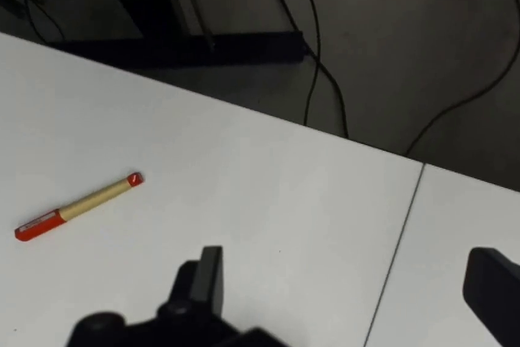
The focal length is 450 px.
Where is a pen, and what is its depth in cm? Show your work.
Location: (80, 207)
Opposite edges: (16, 238), (142, 175)
Size in the image = √((142 - 16)² + (238 - 175)²) = 141 px
True size ≈ 13.5 cm
Distance from the camera = focal length × true size / size in the image = 450 × 13.5 / 141 = 43.1 cm
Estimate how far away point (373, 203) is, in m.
0.448
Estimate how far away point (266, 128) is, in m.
0.440
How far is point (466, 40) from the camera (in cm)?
123.0
